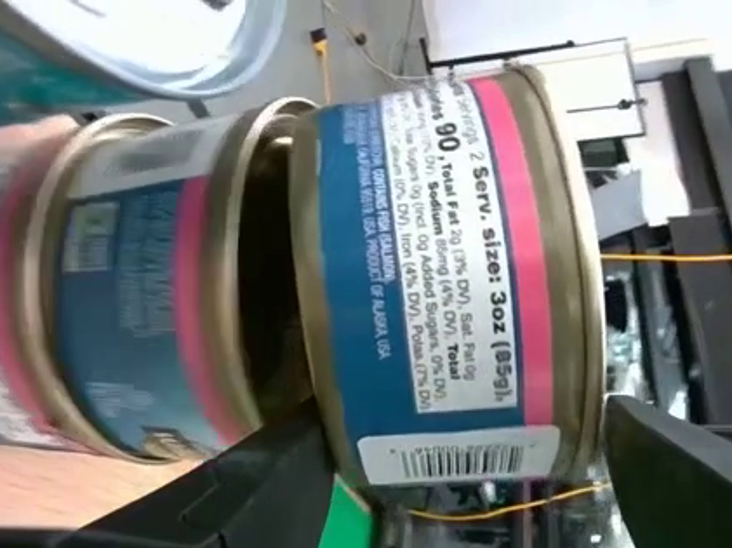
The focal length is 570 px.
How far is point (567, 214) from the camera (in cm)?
8.9
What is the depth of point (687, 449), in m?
0.077
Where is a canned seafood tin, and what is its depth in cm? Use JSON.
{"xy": [445, 253], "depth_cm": 9.0}
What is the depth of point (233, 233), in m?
0.097
